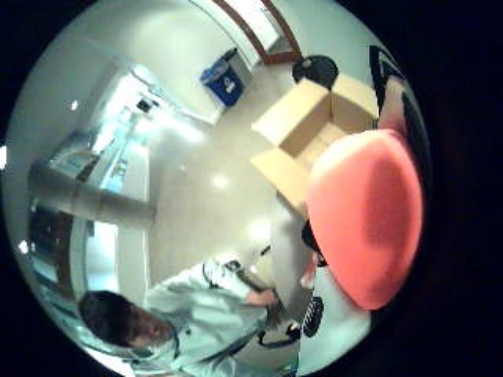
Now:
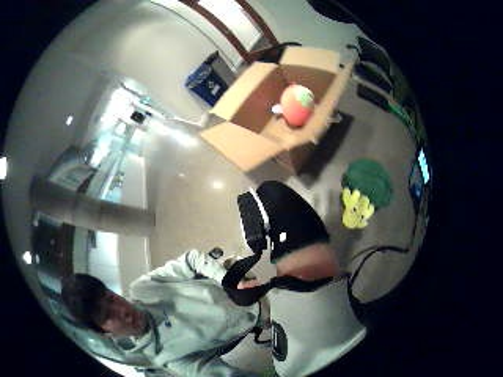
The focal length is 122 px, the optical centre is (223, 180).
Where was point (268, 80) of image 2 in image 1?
[319, 106]
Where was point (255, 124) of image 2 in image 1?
[296, 149]
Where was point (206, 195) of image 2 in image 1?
[213, 196]
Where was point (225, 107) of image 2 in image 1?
[270, 127]
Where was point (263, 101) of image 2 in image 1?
[312, 127]
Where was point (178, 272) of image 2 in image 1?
[194, 282]
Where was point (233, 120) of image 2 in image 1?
[281, 145]
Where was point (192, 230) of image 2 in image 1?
[195, 229]
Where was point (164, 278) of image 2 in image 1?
[180, 288]
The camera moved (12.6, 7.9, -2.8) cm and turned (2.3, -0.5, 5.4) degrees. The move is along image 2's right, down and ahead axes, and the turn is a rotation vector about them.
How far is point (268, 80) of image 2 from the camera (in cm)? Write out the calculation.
Match in image 1: (319, 106)
Lens distortion: too large to triangulate
Estimated depth ~ 30.8 cm
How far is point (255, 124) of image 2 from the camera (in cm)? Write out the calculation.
Match in image 1: (296, 149)
Lens distortion: too large to triangulate
Estimated depth ~ 38.9 cm
